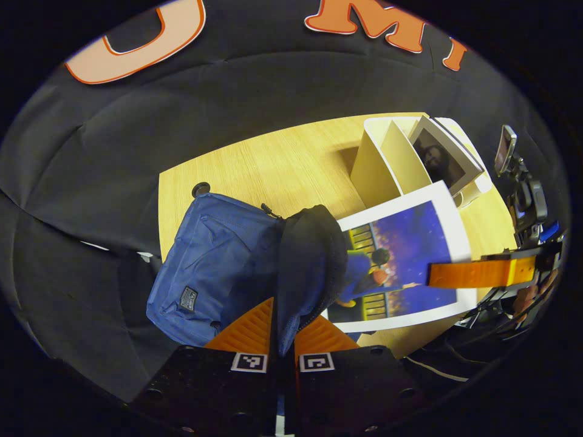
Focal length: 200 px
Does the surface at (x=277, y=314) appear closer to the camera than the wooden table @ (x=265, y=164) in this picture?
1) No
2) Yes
2) Yes
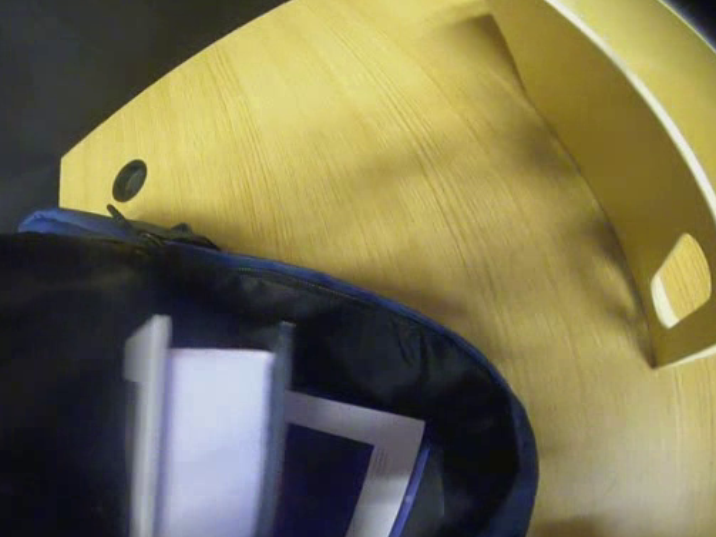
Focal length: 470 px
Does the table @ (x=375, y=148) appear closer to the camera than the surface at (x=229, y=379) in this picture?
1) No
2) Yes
1) No
